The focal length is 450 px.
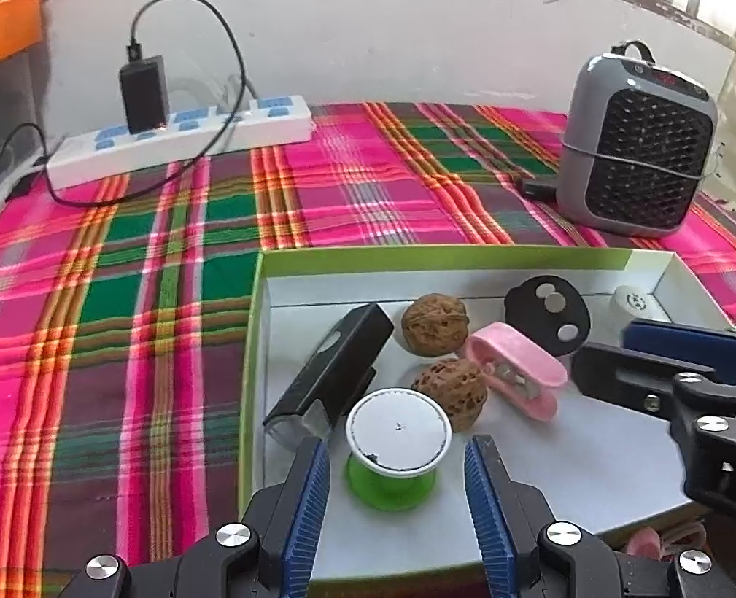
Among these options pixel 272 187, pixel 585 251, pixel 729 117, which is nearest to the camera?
pixel 585 251

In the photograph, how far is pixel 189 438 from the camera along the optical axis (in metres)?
0.168

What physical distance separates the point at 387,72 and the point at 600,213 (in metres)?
0.351

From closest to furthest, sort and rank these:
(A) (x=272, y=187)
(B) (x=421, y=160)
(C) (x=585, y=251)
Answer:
1. (C) (x=585, y=251)
2. (A) (x=272, y=187)
3. (B) (x=421, y=160)

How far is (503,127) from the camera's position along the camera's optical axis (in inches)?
18.53

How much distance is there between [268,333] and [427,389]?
0.084 meters

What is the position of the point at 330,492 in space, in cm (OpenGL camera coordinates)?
(-1.4, -7.0, -15.3)

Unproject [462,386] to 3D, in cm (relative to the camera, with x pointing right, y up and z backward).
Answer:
(3.4, -3.2, -15.9)

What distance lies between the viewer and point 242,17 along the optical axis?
0.441 meters

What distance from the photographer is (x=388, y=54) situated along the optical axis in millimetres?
501

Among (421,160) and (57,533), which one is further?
(421,160)

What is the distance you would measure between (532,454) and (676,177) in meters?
0.237

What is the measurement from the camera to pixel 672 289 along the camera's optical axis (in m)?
0.230

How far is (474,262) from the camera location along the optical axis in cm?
22.0

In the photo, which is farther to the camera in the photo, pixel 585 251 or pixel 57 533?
pixel 585 251

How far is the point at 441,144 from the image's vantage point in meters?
0.407

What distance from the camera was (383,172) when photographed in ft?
1.151

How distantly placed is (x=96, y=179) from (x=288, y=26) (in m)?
0.284

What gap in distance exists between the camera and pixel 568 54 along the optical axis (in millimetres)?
514

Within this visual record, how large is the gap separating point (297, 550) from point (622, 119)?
0.979 feet

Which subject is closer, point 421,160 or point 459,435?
point 459,435

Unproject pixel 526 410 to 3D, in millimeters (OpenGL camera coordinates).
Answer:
(66, -47, -176)

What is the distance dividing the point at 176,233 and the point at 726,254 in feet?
1.470
